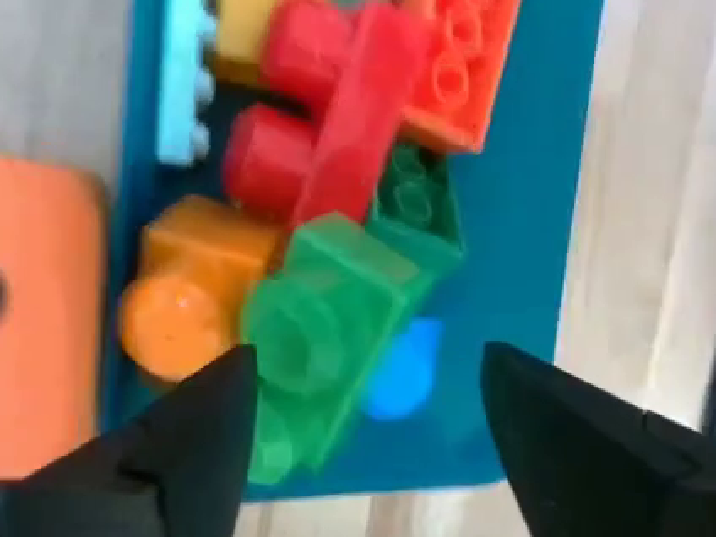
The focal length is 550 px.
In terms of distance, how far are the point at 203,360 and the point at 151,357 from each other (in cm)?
1.1

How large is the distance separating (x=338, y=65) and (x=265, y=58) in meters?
0.020

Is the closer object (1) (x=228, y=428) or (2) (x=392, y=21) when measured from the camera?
(1) (x=228, y=428)

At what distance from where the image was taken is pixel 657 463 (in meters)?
0.063

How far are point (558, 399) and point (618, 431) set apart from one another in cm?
1.1

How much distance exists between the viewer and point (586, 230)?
0.249 metres

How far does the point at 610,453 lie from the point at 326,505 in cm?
17.0

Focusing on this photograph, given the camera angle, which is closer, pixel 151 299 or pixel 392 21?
pixel 151 299

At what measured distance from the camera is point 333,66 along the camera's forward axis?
0.452 feet

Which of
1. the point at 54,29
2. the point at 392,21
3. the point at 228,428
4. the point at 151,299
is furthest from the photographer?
the point at 54,29

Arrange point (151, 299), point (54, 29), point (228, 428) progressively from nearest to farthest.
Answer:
point (228, 428)
point (151, 299)
point (54, 29)

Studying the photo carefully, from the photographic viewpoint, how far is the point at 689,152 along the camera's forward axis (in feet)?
0.875

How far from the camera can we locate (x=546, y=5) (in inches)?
7.05

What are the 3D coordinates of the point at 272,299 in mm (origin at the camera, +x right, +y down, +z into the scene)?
(-18, 7, 114)

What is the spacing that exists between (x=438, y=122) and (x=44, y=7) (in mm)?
124

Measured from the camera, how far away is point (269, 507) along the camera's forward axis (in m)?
0.207

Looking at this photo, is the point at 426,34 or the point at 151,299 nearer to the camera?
the point at 151,299

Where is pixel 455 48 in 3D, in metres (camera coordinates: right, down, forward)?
(0.027, -0.062, 0.157)

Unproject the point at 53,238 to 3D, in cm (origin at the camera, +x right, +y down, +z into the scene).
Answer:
(-5.9, -0.6, 10.0)

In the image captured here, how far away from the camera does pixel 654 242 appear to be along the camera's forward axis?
26.6cm

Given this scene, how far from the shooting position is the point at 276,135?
0.459ft

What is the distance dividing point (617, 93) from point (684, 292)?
10.4 centimetres

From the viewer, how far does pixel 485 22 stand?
16.2cm
